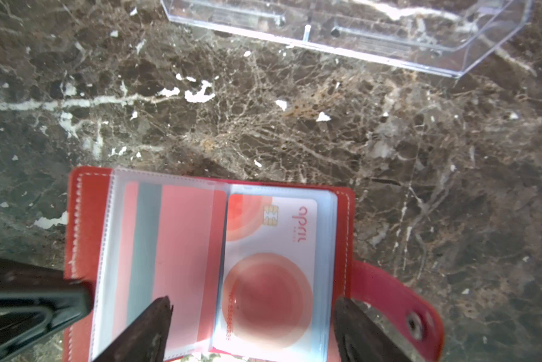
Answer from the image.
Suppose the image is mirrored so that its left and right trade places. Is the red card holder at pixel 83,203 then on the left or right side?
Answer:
Right
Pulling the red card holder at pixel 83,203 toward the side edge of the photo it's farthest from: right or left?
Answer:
Right
